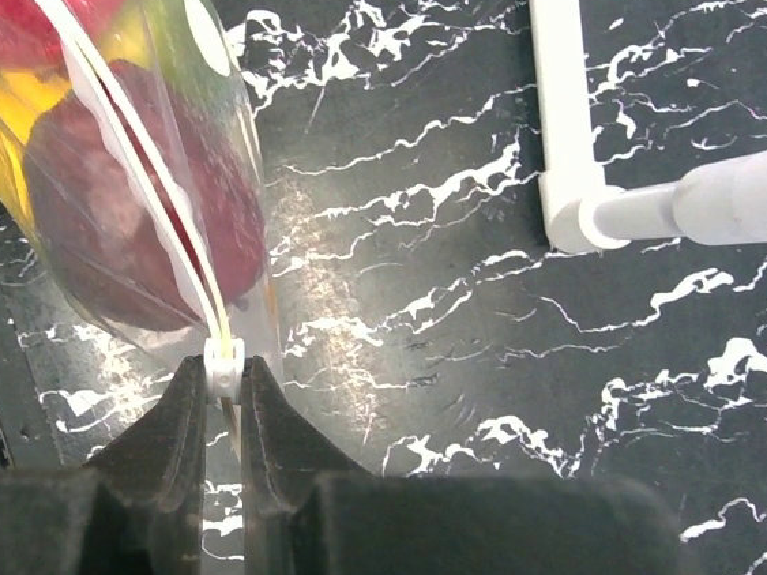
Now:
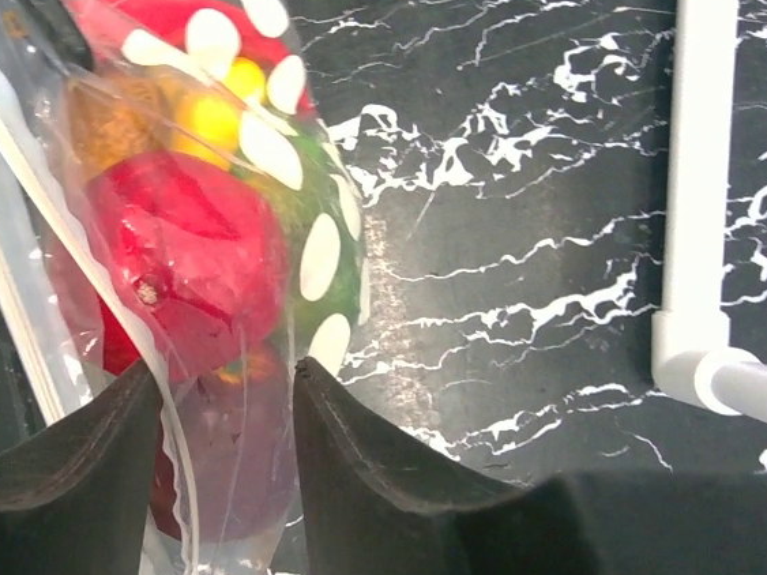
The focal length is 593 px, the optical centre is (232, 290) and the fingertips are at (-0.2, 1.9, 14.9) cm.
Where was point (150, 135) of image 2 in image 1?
out of view
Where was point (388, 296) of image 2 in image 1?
[294, 191]
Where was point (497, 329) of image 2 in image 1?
[401, 211]
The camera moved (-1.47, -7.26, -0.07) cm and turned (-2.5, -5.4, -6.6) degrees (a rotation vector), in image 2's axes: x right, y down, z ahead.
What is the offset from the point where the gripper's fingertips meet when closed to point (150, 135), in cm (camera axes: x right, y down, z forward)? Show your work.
Match in image 1: out of view, so can't triangulate
Estimated depth ~ 15.2 cm
Right of the camera = (x - centre x) * depth / focal length = (150 - 232) * 15.2 / 593 = -2.1 cm
Down from the camera = (y - centre y) * depth / focal length = (135 - 290) * 15.2 / 593 = -4.0 cm
From the fingertips = (right, down, depth) - fingertips = (-2.1, -4.0, 15.2) - (-0.2, 1.9, 14.9) = (-1.9, -5.9, 0.3) cm
If I closed now, would that point be between the fingertips? no
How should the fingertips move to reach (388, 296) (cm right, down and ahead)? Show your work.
Match in image 1: (294, 191)
Lens distortion: small
Corrected for the turn = (294, 191) rotated by (2.5, 5.4, 6.6) degrees = (365, 174)
Parallax in y = 174 - 296 = -122 px
Pixels from centre = 174 - 290 = -116 px
Depth = (focal length * move down - pixels from centre * move ahead) / parallax = (593 * (-7.26) - (-116) * (-0.07)) / (-122) = (-4305.18 - 8.12) / (-122) = -4313.3 / (-122) = 35.4 cm
Right of the camera = (x - centre x) * depth / focal length = (388 - 232) * 35.4 / 593 = 9.3 cm
Down from the camera = (y - centre y) * depth / focal length = (296 - 290) * 35.4 / 593 = 0.4 cm
From the fingertips = (right, down, depth) - fingertips = (9.3, 0.4, 35.4) - (-0.2, 1.9, 14.9) = (9.5, -1.5, 20.5) cm
If I closed now, would that point be between the fingertips? no
